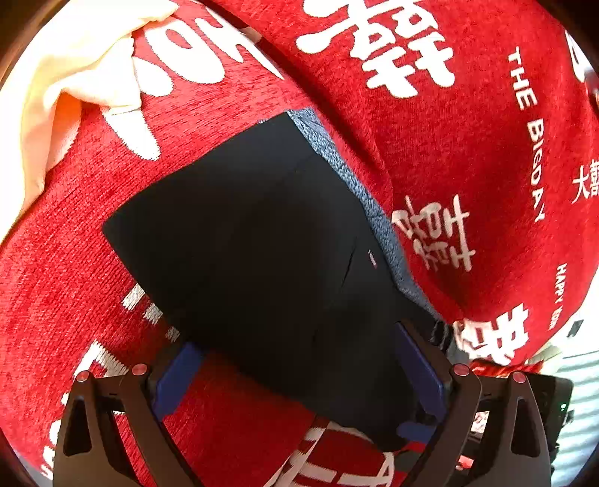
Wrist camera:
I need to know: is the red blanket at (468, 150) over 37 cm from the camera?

no

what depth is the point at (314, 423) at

Roughly 17.4 cm from the viewpoint.

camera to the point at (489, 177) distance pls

Close to 24.0 cm.

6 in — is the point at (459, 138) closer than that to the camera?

no

